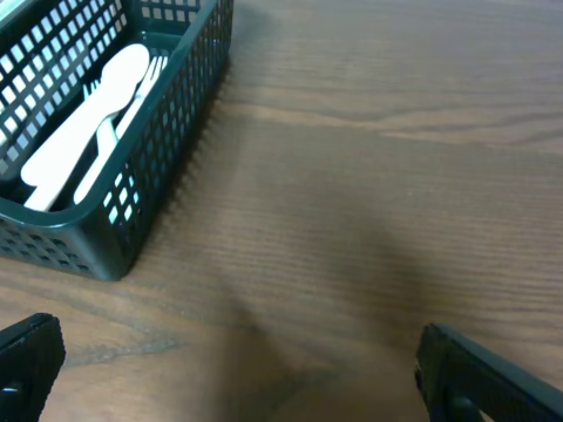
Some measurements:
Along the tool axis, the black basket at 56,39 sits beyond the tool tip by 9.5 inches.
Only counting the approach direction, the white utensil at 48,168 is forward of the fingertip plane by 7.2 inches.
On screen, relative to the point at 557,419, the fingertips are higher.
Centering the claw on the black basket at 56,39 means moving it 5.4 inches to the left and 2.7 inches up.
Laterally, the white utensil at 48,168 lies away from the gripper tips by 5.3 inches to the left.
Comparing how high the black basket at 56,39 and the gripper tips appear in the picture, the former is higher.
